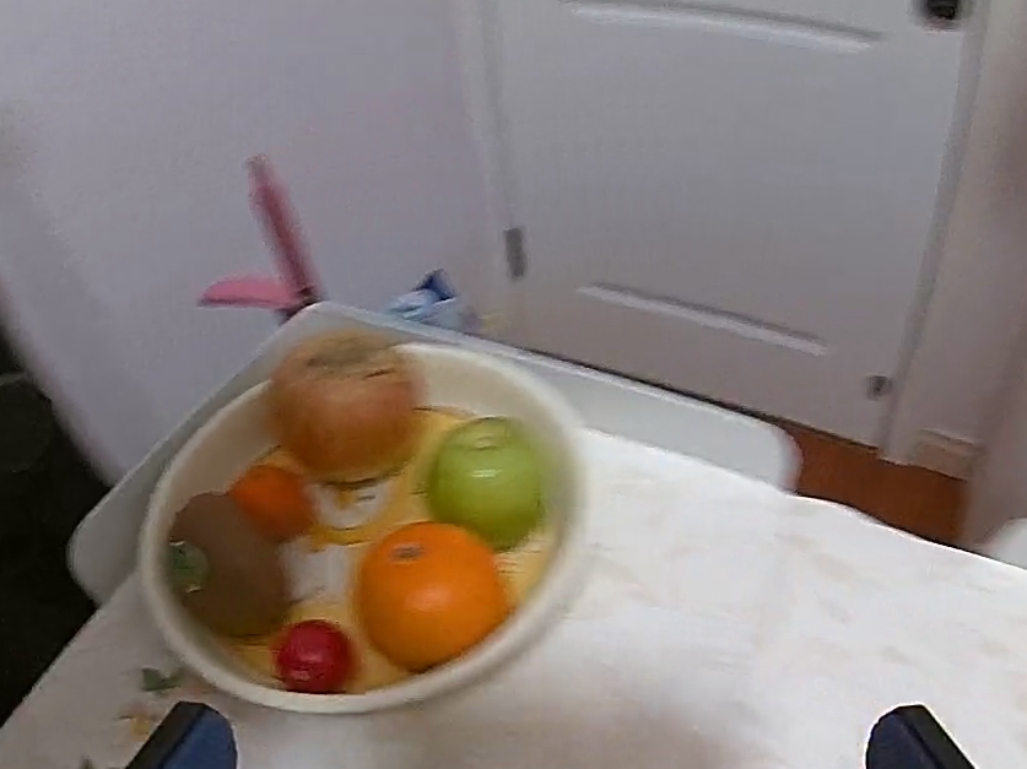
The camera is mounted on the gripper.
If something were placed exactly halfway between the kiwi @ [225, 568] and the orange @ [430, 584], would it appear to the right of the kiwi?
yes
To centre the kiwi, which direction would be counterproductive to pan, left or right?
right
